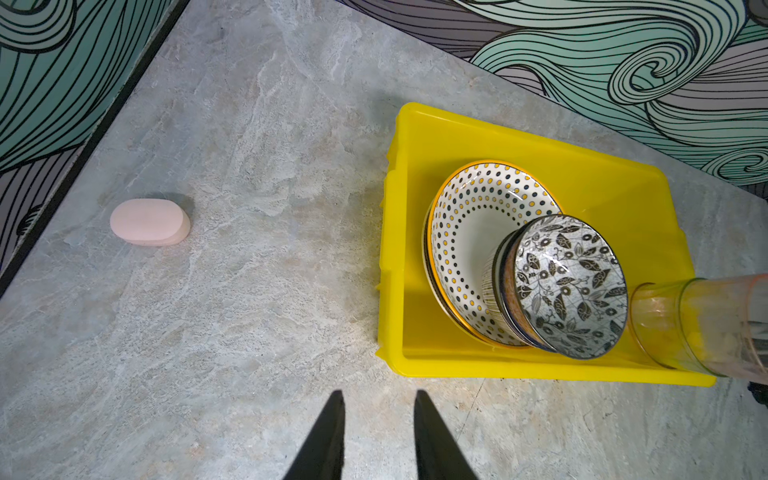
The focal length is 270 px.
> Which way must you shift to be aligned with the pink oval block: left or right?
left
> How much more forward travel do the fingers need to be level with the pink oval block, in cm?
18.0
